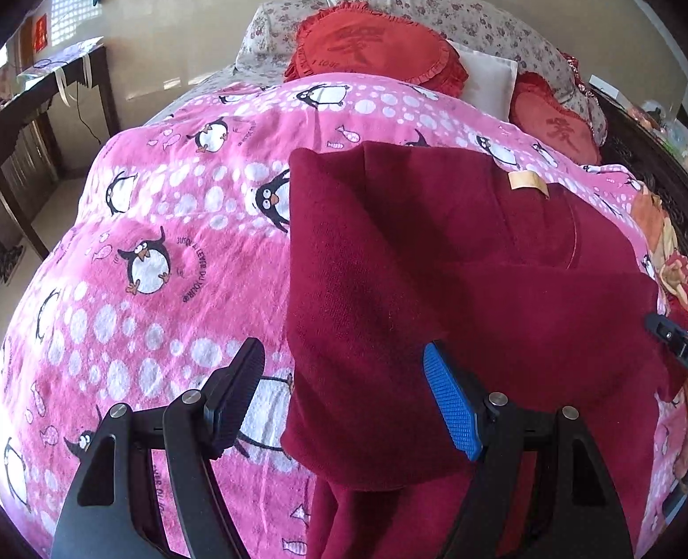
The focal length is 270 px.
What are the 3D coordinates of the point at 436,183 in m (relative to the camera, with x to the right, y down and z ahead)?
(0.063, -0.065, 0.170)

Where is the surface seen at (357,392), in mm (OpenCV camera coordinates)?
(5, 46, 106)

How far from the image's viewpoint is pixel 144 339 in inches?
4.98

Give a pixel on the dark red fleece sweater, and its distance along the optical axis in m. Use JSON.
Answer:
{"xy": [435, 271], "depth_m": 0.163}

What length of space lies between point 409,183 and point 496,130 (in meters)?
0.223

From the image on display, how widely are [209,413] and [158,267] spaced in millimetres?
128

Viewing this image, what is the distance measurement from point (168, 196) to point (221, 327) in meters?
0.123

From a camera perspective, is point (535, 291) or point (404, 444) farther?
point (535, 291)

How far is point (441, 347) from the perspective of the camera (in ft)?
0.339

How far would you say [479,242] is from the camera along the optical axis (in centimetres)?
17.2

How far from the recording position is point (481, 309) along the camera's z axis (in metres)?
0.153

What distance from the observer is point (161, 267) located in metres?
0.151

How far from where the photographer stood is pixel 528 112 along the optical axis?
55.2cm

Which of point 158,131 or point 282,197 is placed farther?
point 158,131

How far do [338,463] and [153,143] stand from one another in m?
0.303

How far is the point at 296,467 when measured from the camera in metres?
0.114

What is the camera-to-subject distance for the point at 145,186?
0.188 m

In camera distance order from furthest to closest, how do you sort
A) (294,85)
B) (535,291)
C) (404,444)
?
(294,85) > (535,291) > (404,444)

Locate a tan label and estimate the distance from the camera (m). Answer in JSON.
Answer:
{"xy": [528, 181], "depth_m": 0.183}
